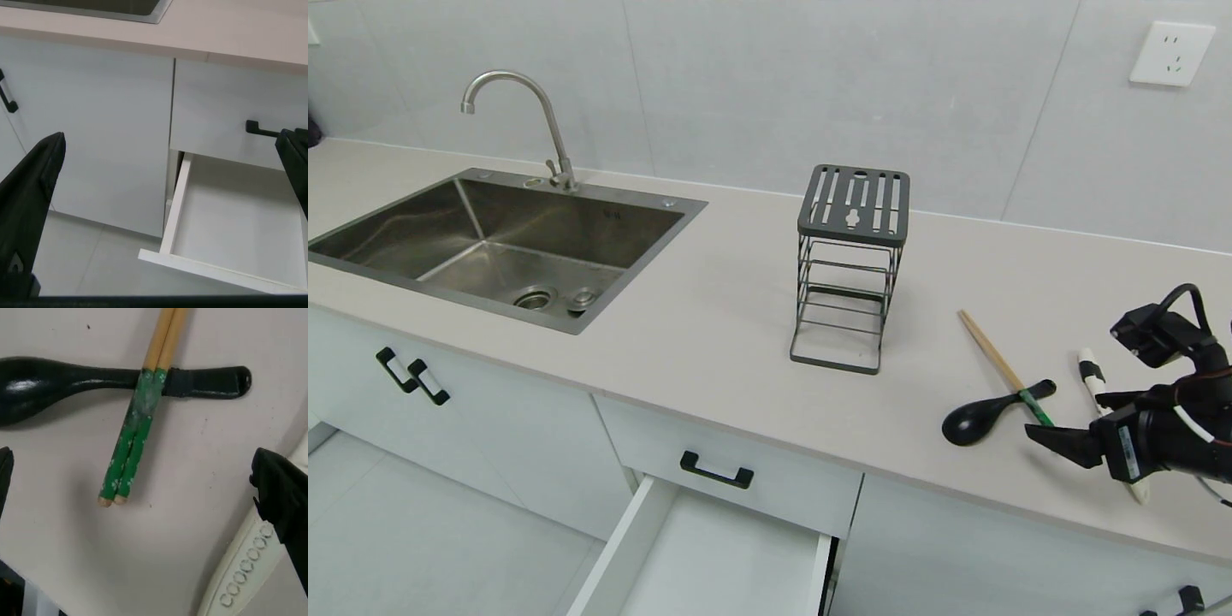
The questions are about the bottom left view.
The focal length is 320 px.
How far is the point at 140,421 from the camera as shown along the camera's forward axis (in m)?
0.163

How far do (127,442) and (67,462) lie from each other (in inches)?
1.69

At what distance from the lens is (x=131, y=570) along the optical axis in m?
0.176

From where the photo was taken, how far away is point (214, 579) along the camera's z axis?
17.4 cm

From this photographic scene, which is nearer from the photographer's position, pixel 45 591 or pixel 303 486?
pixel 303 486

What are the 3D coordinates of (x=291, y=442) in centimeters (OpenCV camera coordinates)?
(7.9, -1.1, 19.3)

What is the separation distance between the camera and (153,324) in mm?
194

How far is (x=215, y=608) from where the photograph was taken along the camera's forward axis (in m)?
0.172

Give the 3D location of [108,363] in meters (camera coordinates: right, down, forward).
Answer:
(-0.028, -0.060, 0.189)

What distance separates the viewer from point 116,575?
175 millimetres

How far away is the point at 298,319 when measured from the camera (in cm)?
20.2

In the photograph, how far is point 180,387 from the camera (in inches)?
7.16

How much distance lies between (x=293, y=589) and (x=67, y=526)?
0.130 metres

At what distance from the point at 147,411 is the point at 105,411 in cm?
3.3

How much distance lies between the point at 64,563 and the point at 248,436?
0.422 ft

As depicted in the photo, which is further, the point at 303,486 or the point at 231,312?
the point at 231,312

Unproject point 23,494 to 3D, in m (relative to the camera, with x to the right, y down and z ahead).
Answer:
(-0.076, 0.019, 0.174)

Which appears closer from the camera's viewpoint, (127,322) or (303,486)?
(303,486)

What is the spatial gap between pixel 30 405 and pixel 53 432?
22 mm

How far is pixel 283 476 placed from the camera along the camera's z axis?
0.346ft

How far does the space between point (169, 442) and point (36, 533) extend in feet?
0.305
